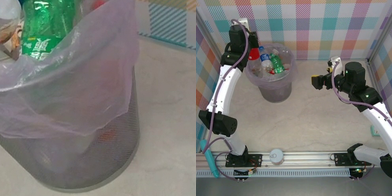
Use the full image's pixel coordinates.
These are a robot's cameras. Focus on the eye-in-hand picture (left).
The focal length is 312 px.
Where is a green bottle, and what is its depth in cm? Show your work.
Location: (42, 15)
Endpoints: (24, 16), (73, 20)
Size in the image = sqrt((73 - 24)^2 + (20 - 16)^2) = 49 px
Actual size ≈ 5.5 cm
Depth = focal length * actual size / size in the image = 312 * 5.5 / 49 = 35.0 cm
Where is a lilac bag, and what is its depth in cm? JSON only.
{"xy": [85, 85], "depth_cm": 29.9}
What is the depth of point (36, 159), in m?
0.421
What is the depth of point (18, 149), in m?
0.409
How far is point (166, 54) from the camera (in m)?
0.662
